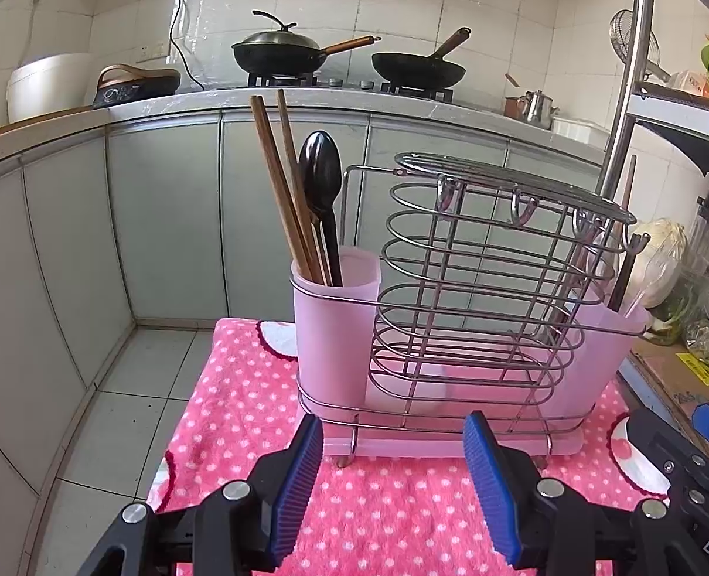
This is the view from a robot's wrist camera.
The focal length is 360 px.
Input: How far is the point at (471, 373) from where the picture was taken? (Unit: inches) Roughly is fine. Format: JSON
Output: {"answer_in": 13}
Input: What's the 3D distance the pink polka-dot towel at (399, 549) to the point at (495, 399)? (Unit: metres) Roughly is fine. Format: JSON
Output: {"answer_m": 0.17}
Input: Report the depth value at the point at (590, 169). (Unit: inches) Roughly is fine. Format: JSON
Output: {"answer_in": 37}
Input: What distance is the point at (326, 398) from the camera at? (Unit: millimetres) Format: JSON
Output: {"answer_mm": 266}
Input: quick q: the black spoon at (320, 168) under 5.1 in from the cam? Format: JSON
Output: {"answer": false}
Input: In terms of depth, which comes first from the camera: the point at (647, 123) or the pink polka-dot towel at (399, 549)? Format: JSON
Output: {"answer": "pink polka-dot towel at (399, 549)"}
